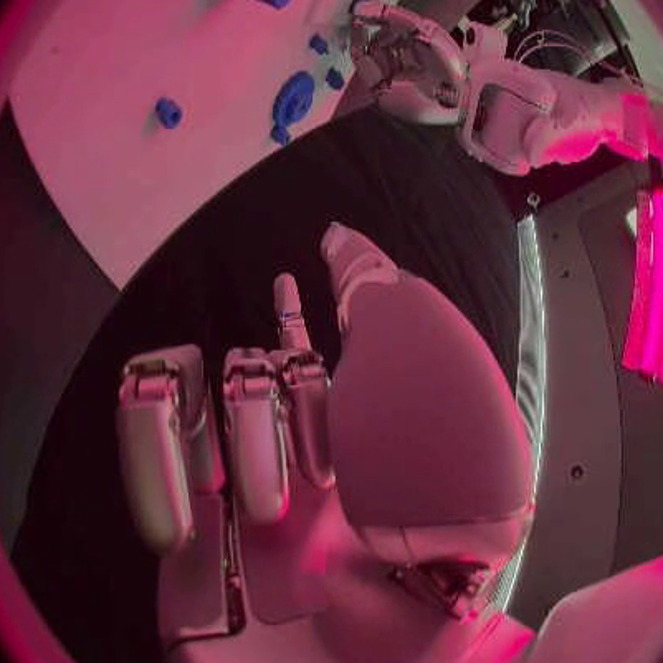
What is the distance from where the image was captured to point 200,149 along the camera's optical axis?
0.512ft

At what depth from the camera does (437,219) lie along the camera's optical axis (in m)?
1.026

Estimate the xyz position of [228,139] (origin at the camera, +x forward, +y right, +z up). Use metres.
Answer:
(0.182, -0.108, 0.156)

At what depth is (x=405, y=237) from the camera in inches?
34.26

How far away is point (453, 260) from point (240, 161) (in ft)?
3.637

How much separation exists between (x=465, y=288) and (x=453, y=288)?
4.75 inches

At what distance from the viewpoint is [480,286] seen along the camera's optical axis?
113.9 centimetres

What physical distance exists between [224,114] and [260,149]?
11.1 cm

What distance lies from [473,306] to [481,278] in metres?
0.246

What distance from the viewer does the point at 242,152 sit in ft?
0.730

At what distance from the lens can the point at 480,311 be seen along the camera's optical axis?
1091 millimetres

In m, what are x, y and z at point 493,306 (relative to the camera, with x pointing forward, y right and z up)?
(1.189, 1.043, 0.126)

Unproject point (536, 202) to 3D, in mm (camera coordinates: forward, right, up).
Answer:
(1645, 2278, 1164)

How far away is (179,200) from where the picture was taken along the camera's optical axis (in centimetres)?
18.1

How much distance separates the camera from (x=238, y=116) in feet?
0.547

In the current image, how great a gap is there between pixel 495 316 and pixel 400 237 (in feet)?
2.828

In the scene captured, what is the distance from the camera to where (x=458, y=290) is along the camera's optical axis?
100.7 centimetres
